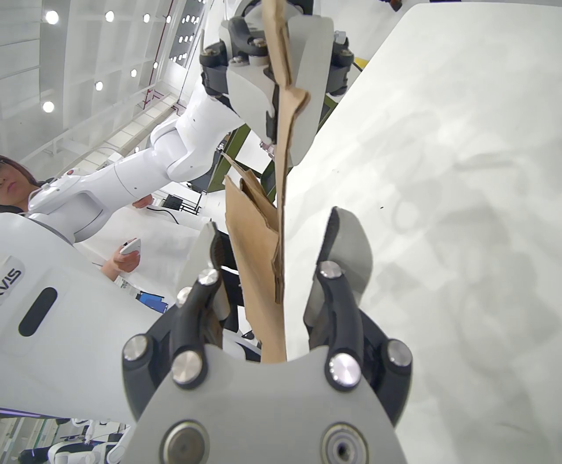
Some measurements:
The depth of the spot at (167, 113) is 550.3 centimetres.
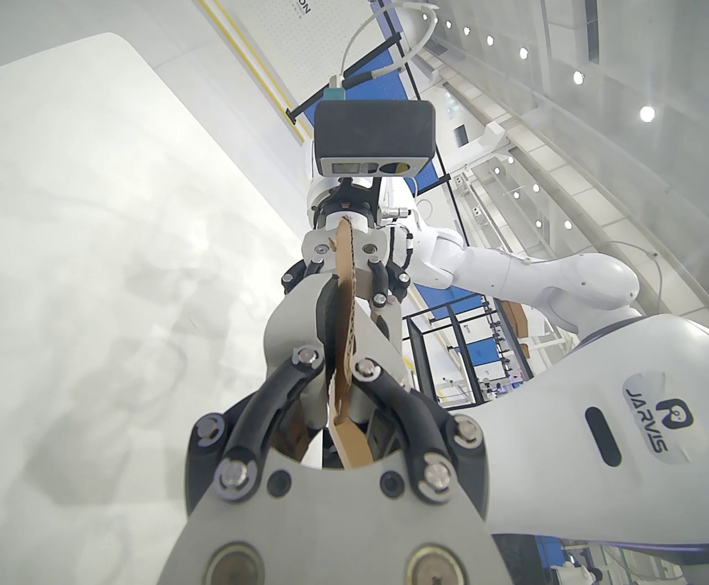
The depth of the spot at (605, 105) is 309.9 centimetres.
